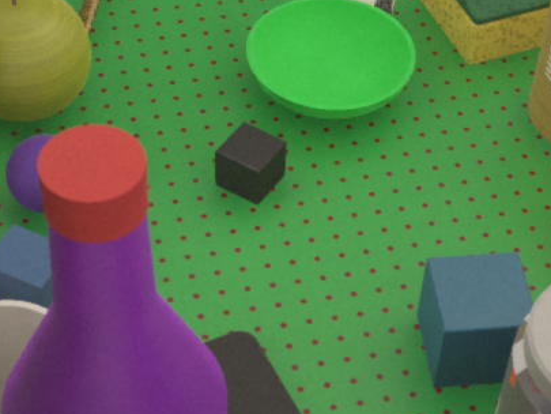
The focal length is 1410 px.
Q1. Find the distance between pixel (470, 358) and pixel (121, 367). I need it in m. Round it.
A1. Roughly 0.30 m in a straight line.

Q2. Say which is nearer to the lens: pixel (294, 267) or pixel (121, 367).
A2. Going with pixel (121, 367).

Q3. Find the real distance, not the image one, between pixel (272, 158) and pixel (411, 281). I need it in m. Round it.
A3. It's about 0.10 m.

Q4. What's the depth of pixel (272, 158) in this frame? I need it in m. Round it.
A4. Looks like 0.78 m.

